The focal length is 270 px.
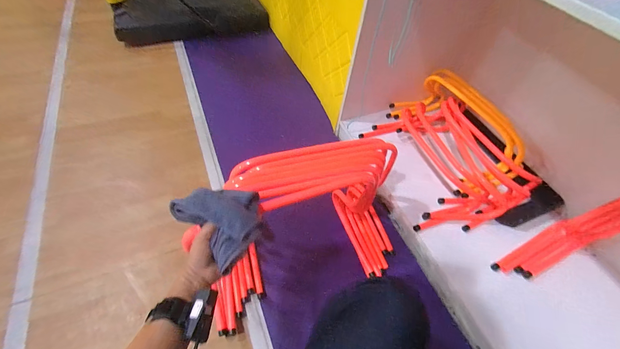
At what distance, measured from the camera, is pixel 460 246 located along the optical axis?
0.909 m

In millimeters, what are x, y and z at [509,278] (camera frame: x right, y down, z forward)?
(618, 323, 845)

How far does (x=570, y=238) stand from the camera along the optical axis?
93.1 centimetres

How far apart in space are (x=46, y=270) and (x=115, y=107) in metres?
0.772

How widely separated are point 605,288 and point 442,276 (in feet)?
1.512

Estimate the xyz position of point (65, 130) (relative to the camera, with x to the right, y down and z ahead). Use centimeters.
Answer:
(-101.3, -18.3, 113.3)

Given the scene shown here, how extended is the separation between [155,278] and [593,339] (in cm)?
127.4

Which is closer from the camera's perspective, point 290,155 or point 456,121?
point 290,155

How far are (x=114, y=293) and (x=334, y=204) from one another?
29.21 inches

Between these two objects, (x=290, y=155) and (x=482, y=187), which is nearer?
(x=290, y=155)

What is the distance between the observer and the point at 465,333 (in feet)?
2.772

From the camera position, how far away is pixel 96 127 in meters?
1.230

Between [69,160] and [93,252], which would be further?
[69,160]

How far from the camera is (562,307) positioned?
0.797m

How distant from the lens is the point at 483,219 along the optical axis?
0.943 meters

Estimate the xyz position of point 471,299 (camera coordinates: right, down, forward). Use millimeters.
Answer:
(501, 388, 846)

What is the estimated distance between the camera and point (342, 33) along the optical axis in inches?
39.76

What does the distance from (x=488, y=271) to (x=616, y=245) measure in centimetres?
45.9

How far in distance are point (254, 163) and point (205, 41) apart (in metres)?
1.259

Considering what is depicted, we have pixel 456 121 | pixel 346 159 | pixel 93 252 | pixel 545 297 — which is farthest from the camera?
pixel 456 121

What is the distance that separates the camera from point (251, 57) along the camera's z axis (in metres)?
1.578

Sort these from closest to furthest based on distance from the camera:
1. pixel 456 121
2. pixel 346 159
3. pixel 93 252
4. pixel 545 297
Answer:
pixel 346 159 < pixel 545 297 < pixel 93 252 < pixel 456 121

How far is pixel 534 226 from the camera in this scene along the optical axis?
37.48 inches
